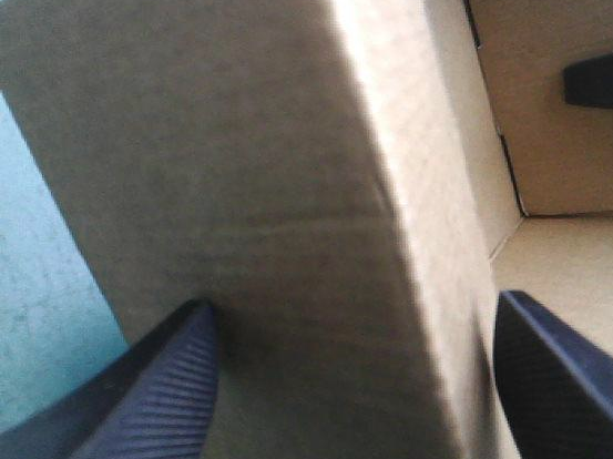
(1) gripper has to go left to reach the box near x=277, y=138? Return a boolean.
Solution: true
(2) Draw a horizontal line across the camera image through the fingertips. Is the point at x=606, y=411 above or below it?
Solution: below
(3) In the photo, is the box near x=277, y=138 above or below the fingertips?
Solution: above
